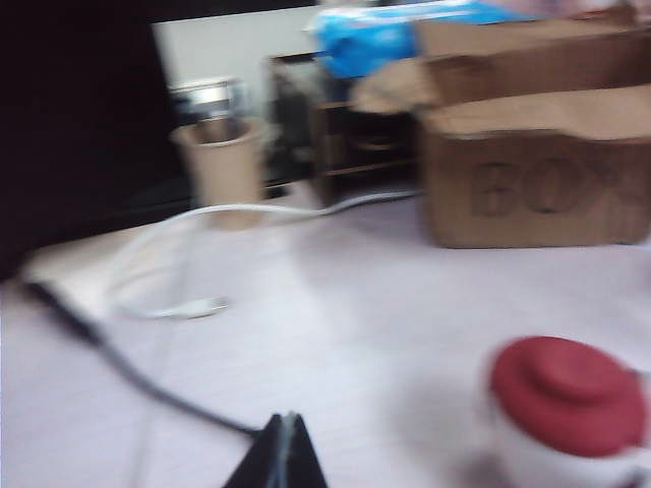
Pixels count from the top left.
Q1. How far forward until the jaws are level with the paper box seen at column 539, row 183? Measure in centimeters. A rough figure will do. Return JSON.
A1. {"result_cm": 28}

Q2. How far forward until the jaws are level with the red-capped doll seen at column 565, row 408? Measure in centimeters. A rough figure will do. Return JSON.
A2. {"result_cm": 6}

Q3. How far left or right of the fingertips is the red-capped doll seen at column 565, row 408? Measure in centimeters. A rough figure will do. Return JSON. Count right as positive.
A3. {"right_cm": 10}

